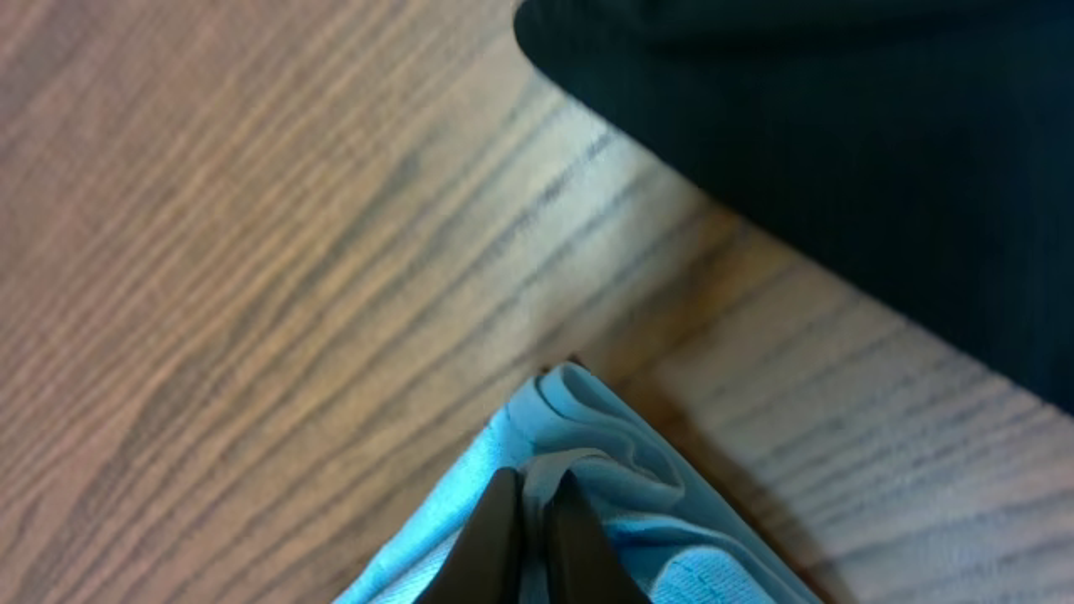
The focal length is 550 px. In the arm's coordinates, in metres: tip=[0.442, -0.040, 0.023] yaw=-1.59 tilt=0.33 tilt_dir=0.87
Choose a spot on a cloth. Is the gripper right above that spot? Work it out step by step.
Cloth: at (695, 556)
Where the gripper would land: (559, 439)
Gap right in the image ≈ 0.029 m
Gap up in the image ≈ -0.017 m
Image right, in the arm's axes = (cos(yaw), sin(yaw)) = (cos(-1.59), sin(-1.59)) = (-0.019, -1.000)
Image up, in the arm's axes = (-sin(yaw), cos(yaw)) = (1.000, -0.019)
Move = gap right · image right + gap up · image up = 0.029 · (-0.019, -1.000) + (-0.017) · (1.000, -0.019) = (-0.018, -0.029) m
New position = tip + move = (0.442, -0.040) + (-0.018, -0.029) = (0.424, -0.069) m
Distance to move = √((-0.018)² + (-0.029)²) = 0.034 m
Lined up (within 0.02 m)? 0.034 ≥ 0.02, so no
